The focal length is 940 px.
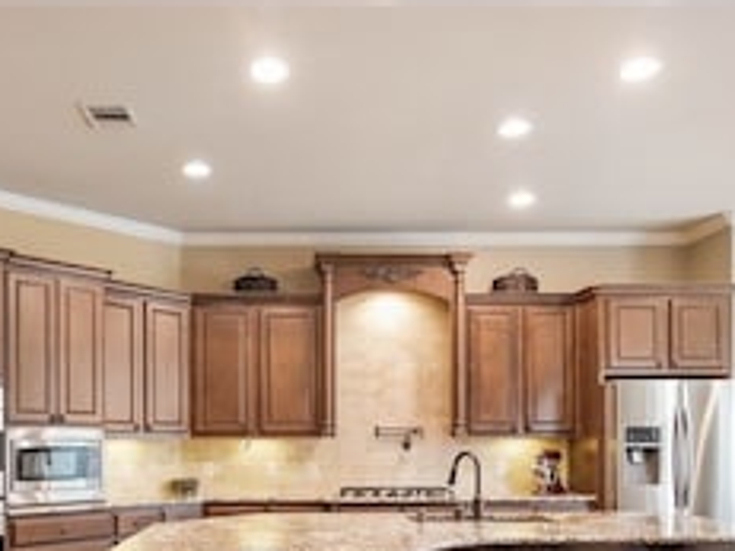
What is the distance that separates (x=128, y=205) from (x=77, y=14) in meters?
2.90

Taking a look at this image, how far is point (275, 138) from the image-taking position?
508 centimetres

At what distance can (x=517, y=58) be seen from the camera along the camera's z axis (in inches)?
164

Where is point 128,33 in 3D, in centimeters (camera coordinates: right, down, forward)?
(-93, -90, 373)

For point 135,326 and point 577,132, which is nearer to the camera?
point 577,132

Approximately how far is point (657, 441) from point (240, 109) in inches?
145

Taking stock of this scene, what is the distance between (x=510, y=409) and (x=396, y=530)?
3.27 metres

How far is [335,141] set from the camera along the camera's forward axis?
5170 millimetres

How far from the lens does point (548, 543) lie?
12.8 feet

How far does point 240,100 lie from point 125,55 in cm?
68

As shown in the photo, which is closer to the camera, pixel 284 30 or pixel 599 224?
pixel 284 30

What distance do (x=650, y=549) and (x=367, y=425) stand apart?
316 centimetres

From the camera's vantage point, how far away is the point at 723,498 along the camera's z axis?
20.8 ft

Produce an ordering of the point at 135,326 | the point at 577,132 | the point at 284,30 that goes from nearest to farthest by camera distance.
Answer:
1. the point at 284,30
2. the point at 577,132
3. the point at 135,326

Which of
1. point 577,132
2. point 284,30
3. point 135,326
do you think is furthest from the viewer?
point 135,326

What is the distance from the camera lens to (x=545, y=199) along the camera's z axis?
21.4 ft

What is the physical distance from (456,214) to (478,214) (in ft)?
0.53

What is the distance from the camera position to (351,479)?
23.2ft

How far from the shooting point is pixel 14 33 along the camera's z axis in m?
3.71

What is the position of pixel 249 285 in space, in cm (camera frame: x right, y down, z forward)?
(-89, 10, 699)

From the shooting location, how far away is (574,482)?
23.2ft

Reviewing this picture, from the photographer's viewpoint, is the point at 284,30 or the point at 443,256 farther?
the point at 443,256

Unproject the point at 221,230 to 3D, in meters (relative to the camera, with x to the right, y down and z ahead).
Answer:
(-1.12, -0.30, 7.15)
